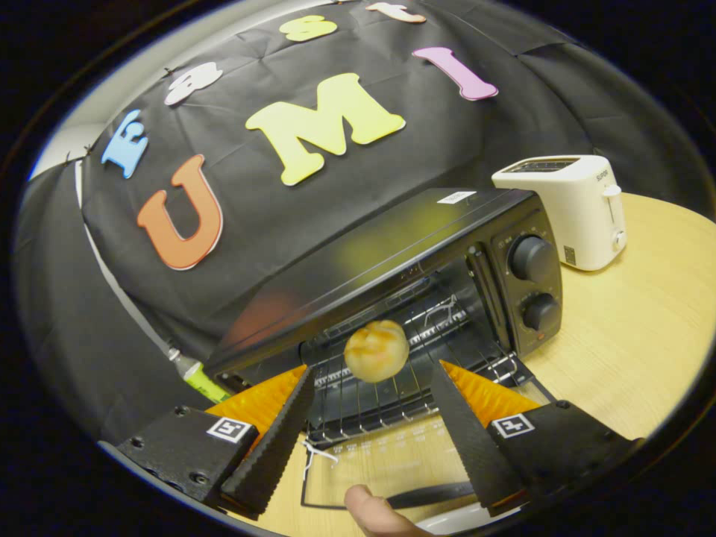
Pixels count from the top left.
### What's the range from the camera to the surface at (555, 317)?
15.6 centimetres

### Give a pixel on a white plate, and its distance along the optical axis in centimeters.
no white plate visible

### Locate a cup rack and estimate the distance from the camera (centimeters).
not in the image

### Is there a round golden bread roll in this image?
yes

### Where along the depth axis is the black toaster oven at (410, 246), counting from the camera?
16.7 centimetres

### Tell me the distance from the camera to the surface at (275, 262).
57.1 centimetres

### Point to the white pop-up toaster, then give the depth in centimeters.
(570, 209), 20.1 centimetres

